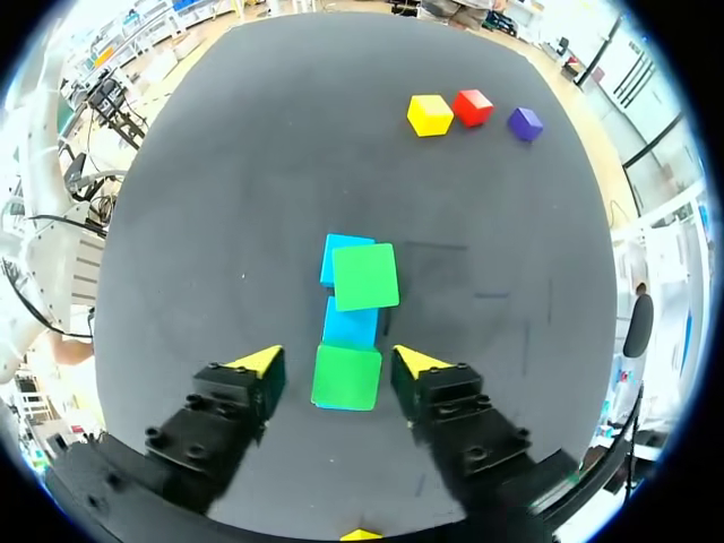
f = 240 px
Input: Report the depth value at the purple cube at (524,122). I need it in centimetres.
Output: 17.8
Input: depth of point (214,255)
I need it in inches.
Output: 6.9
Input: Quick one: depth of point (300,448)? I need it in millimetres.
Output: 143
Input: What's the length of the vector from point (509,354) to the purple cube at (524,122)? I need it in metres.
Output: 0.245
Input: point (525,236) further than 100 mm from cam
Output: yep
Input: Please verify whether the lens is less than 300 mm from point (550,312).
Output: yep
